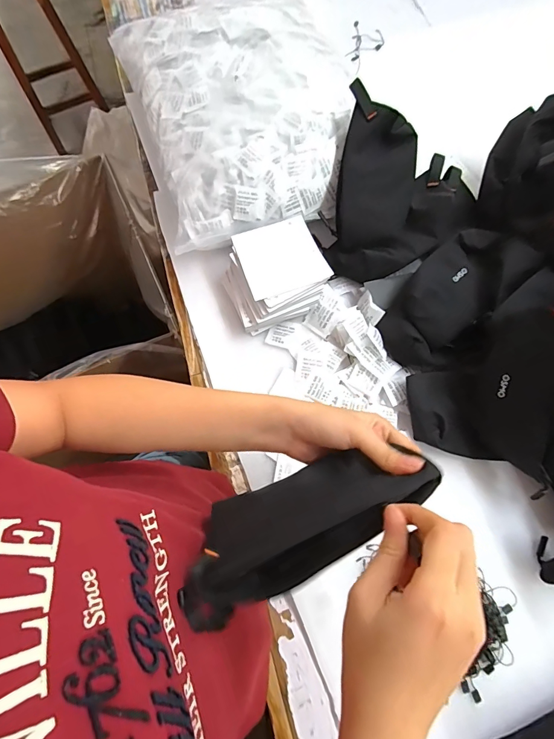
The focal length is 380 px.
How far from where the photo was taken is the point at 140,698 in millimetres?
187

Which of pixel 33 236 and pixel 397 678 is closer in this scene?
pixel 397 678

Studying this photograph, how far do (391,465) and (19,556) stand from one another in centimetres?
23.8

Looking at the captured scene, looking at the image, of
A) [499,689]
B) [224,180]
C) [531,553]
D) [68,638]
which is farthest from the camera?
[224,180]

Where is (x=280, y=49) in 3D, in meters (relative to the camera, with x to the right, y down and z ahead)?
(0.005, -0.474, 0.562)

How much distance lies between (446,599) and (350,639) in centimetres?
6.3

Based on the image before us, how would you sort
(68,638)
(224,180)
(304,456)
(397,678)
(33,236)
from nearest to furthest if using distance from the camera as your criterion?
1. (68,638)
2. (397,678)
3. (304,456)
4. (224,180)
5. (33,236)

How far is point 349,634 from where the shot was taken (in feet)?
0.725

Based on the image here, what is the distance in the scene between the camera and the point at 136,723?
18.1 centimetres

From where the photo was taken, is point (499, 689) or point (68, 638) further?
point (499, 689)

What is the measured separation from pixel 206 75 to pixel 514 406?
0.599 meters

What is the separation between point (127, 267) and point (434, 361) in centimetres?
89.5

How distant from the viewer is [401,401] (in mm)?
482

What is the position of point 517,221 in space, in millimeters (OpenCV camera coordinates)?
(300, -185, 473)

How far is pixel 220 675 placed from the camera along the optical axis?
281mm

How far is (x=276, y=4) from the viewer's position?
2.000ft

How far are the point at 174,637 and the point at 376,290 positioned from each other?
0.444 m

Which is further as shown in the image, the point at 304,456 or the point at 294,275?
the point at 294,275

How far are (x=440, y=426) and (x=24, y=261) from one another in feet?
3.140

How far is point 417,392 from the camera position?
0.463 metres

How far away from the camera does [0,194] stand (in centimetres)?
79.4

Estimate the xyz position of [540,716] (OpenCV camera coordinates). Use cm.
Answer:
(25.9, 34.0, 37.2)

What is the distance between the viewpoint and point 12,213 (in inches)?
31.04
